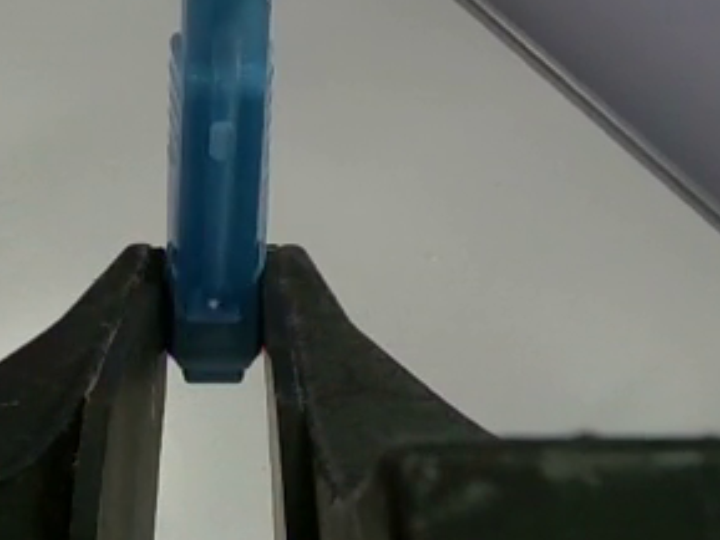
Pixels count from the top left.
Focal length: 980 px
In the real scene, the spot at pixel (661, 352) and the spot at pixel (693, 424) are separated by 0.043 meters, point to point.
The spot at pixel (671, 108) appears at a camera distance of 0.697 meters.
The camera is separated from the spot at pixel (183, 352) by 0.132 meters.
Comparing the spot at pixel (713, 337) with the spot at pixel (153, 177), the object at greater depth is the spot at pixel (713, 337).
The camera sees the spot at pixel (693, 424) at a depth of 0.539 meters.
The spot at pixel (713, 337) and the spot at pixel (153, 177) sit about 0.330 meters from each other.
The straight-line distance between the spot at pixel (671, 108) and the spot at pixel (307, 158) is 0.295 meters.
The spot at pixel (307, 158) appears at a camera distance of 0.542 meters.
